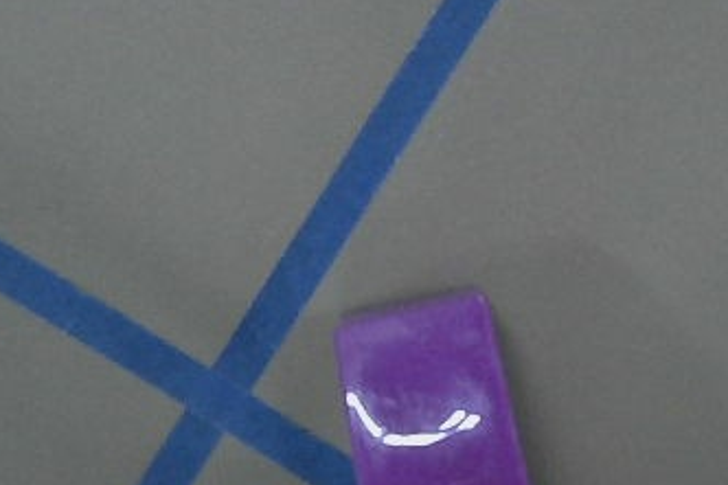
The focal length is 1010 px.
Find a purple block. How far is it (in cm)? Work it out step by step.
Location: (437, 457)
Opposite edges: (356, 470), (517, 434)
Apparent span = √((517 − 356)² + (470 − 434)²) = 165 px
True span ≈ 3.1 cm
Depth = focal length × true span ÷ apparent span = 1010 × 3.1 ÷ 165 = 19.0 cm
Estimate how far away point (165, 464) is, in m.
0.22
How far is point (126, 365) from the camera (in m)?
0.22
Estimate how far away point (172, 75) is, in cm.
21.4
